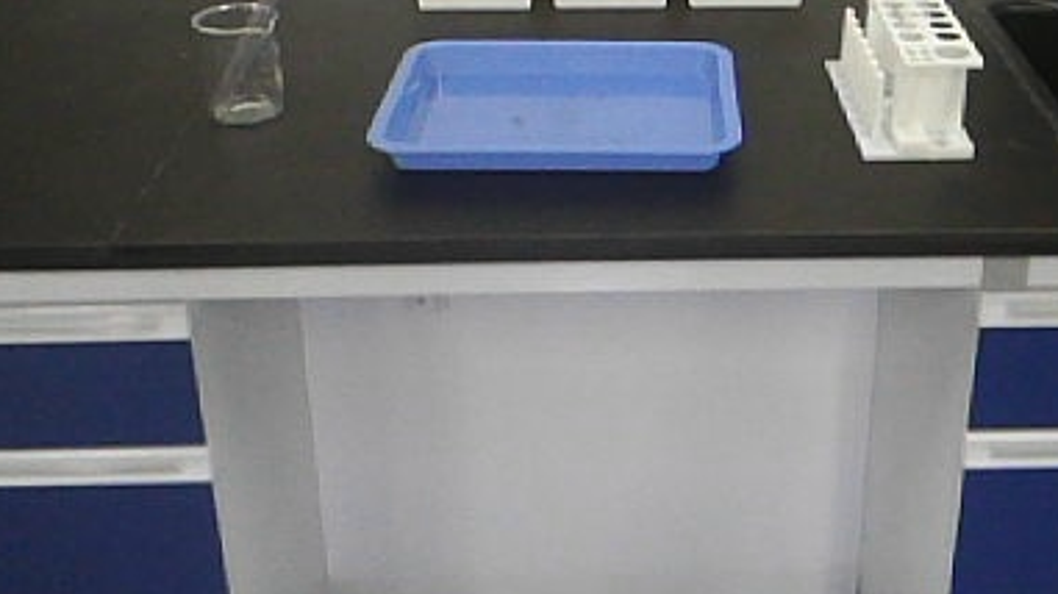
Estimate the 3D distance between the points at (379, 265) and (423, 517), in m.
0.645
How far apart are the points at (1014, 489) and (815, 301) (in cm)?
37.6
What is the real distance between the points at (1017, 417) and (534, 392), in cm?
60.8
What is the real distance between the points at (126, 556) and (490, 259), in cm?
47.4
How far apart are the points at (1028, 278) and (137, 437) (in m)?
0.795
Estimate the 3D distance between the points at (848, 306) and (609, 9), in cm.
44.0
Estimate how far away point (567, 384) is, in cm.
161.0
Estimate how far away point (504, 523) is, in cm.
169.2
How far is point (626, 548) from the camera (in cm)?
171.5
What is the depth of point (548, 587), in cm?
174.7
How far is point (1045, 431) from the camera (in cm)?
123.8
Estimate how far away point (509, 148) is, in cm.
119.3
